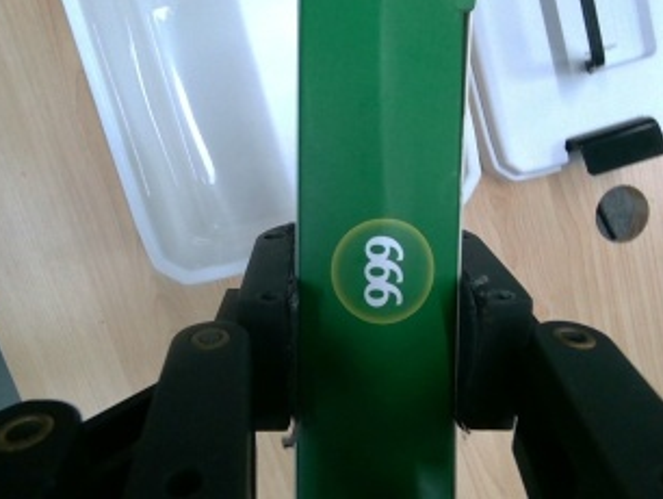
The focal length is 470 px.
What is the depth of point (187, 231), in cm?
35.7
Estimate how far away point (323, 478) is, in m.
0.08
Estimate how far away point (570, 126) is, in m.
0.35
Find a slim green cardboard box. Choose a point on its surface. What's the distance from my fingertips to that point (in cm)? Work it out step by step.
Where the fingertips would meet: pixel (363, 265), depth ≈ 11.2 cm
Slim green cardboard box: pixel (382, 27), depth ≈ 7.9 cm
Forward = object depth − fingertip depth = 7.9 − 11.2 = -3.3 cm
Right of the fingertips ≈ 0.1 cm
Down from the fingertips ≈ -4.2 cm
Straight-line distance = √(forward² + right² + down²) = √((-3.3)² + 0.1² + (-4.2)²) = 5.3 cm
